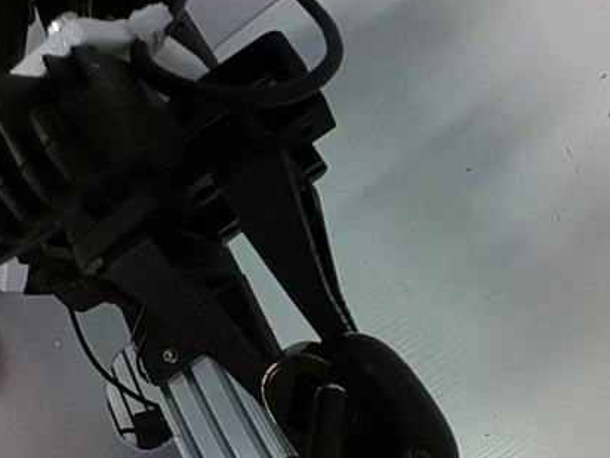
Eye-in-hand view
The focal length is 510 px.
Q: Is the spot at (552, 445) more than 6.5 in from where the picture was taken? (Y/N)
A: Y.
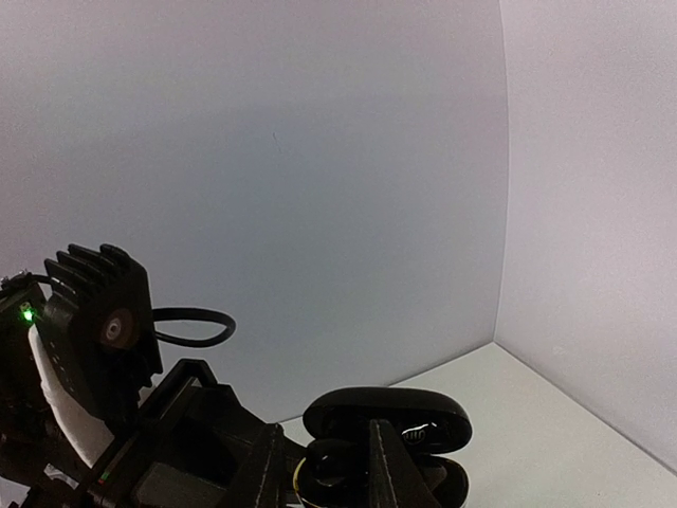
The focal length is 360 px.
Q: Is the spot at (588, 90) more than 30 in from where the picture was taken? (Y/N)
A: N.
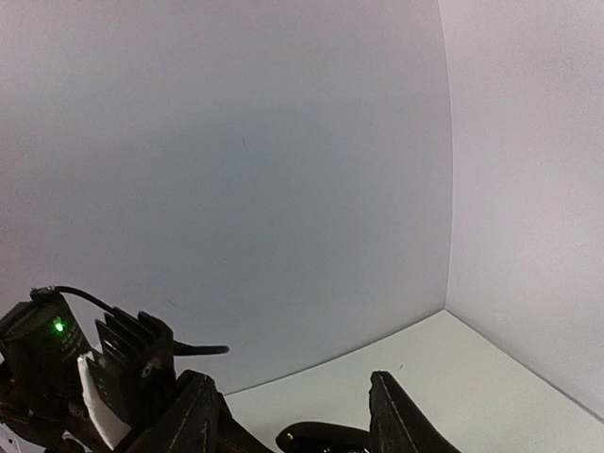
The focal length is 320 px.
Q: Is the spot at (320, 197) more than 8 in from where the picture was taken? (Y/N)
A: Y.
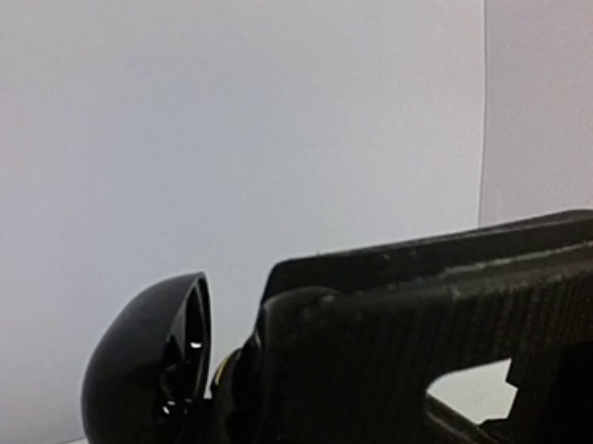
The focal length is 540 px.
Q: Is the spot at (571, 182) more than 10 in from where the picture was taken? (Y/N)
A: Y.
